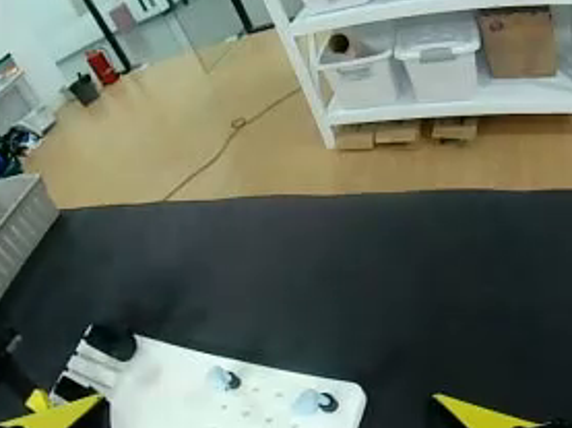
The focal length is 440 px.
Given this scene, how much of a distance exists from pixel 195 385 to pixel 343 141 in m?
1.589

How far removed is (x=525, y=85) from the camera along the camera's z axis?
142.8 cm

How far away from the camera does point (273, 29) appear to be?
339.3 centimetres

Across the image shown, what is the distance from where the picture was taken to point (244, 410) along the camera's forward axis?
0.289 meters

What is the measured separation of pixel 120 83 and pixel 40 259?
389.5 centimetres

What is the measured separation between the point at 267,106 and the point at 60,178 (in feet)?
5.339

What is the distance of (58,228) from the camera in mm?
633

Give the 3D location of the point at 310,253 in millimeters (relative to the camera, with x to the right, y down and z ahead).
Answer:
(22, 35, 389)

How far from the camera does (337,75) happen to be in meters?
1.602

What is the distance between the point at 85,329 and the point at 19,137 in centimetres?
395.7

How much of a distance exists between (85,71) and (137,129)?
79.04 inches

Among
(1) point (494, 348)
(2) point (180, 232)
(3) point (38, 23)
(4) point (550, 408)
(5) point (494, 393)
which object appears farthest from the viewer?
(3) point (38, 23)

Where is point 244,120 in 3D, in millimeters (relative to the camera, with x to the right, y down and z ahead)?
(-224, -509, 2347)

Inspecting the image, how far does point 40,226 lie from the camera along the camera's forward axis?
62.7 cm

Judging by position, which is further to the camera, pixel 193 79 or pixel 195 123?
pixel 193 79

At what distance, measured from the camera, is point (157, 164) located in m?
2.378

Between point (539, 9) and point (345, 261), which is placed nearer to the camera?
point (345, 261)

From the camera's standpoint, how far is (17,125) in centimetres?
359.8

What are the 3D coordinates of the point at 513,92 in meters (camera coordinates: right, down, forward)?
(0.839, -0.469, 1.428)

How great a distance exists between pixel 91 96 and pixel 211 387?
4.259 metres

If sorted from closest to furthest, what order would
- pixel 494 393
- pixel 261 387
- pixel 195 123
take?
1. pixel 494 393
2. pixel 261 387
3. pixel 195 123

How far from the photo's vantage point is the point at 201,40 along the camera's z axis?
3.554 metres
